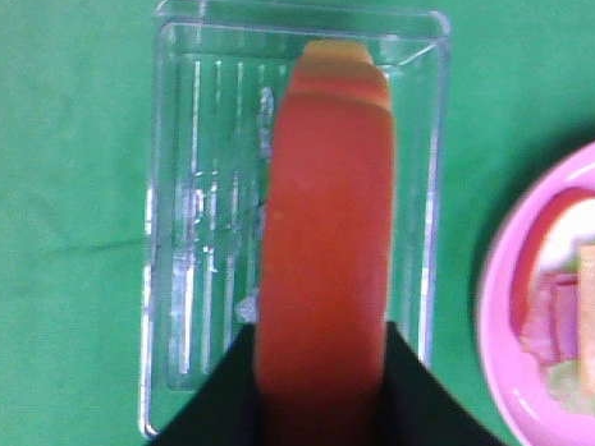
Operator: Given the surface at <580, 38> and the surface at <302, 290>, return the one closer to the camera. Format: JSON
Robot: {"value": "surface at <302, 290>"}
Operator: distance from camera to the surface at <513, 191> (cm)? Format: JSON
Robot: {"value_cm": 34.9}
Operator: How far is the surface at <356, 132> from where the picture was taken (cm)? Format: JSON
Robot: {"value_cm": 8.8}
